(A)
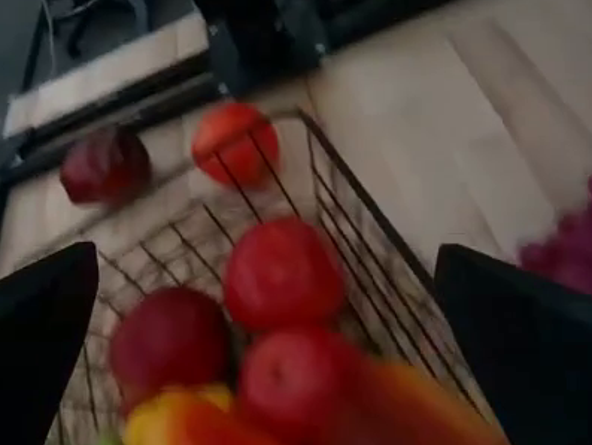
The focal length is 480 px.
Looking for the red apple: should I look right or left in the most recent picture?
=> left
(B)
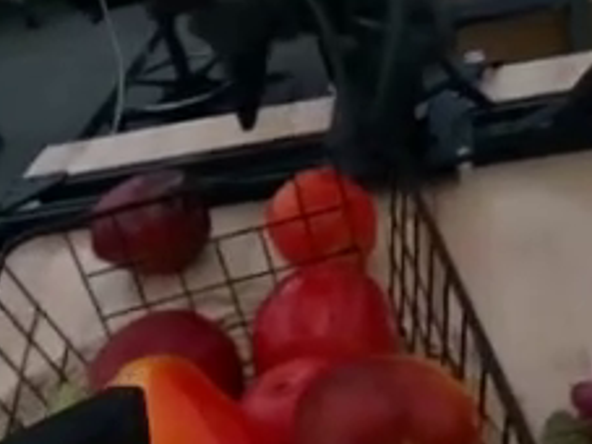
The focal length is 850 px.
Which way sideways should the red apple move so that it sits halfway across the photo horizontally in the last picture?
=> right
